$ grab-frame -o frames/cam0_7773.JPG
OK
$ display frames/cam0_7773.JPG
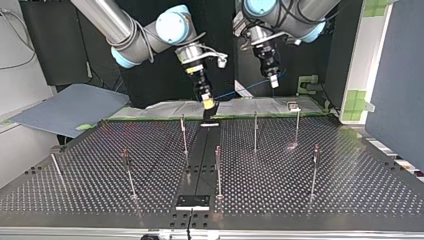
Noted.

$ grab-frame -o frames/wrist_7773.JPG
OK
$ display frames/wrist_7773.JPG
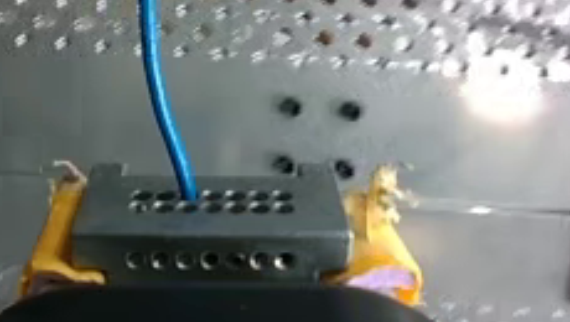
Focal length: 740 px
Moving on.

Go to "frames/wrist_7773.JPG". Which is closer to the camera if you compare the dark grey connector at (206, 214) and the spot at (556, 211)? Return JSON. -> {"result": "dark grey connector at (206, 214)"}
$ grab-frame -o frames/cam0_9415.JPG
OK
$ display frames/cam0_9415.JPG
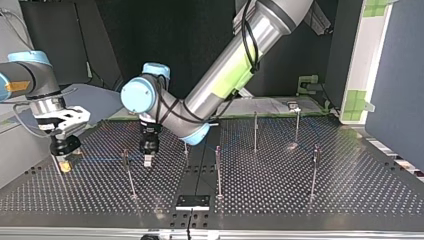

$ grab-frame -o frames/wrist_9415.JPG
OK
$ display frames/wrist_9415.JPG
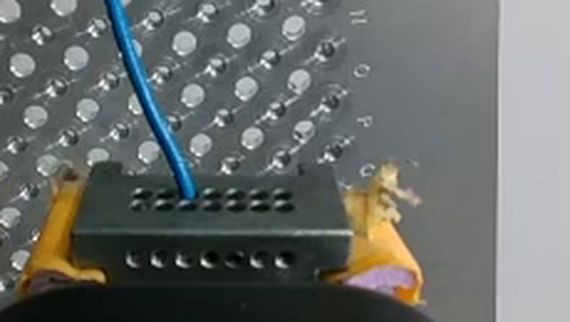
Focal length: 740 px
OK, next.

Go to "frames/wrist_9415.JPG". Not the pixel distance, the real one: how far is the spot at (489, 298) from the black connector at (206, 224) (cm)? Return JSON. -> {"result_cm": 23.2}
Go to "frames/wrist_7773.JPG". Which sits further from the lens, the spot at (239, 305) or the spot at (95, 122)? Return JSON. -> {"result": "spot at (95, 122)"}
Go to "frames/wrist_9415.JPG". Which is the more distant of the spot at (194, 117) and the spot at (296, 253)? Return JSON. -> {"result": "spot at (194, 117)"}
